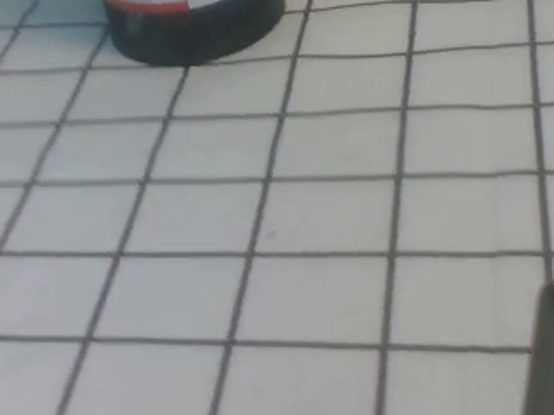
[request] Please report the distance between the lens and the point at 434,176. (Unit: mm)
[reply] 376 mm.
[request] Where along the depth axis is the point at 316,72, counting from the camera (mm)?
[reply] 439 mm.
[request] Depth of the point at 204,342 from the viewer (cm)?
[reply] 33.3 cm.
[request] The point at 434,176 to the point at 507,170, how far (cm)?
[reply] 2.5 cm.
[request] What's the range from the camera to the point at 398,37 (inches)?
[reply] 17.7 in.
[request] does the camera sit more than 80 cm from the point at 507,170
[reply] No.
